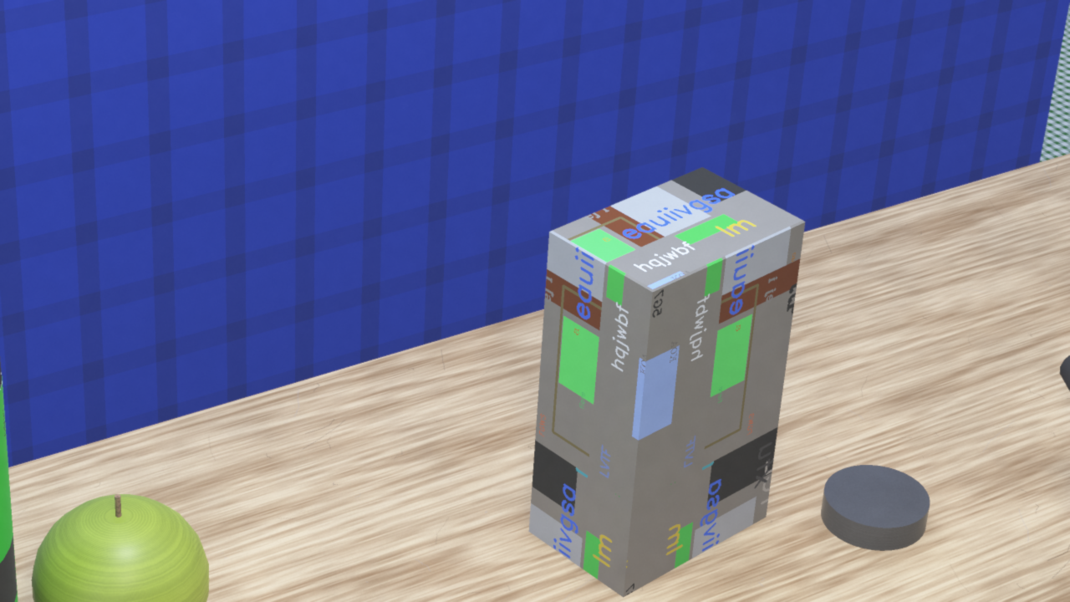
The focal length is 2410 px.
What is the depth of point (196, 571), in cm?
100.8
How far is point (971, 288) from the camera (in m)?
1.336
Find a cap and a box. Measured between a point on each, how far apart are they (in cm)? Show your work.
Cap: pixel (875, 507), depth ≈ 113.2 cm
Box: pixel (661, 376), depth ≈ 103.2 cm
Gap in the image plane ≈ 12.4 cm
Depth gap = 113.2 - 103.2 = 10.0 cm
Distance = √(gap in the image plane² + depth gap²) = √(12.4² + 10.0²) = 15.9 cm
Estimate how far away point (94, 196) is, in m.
1.415
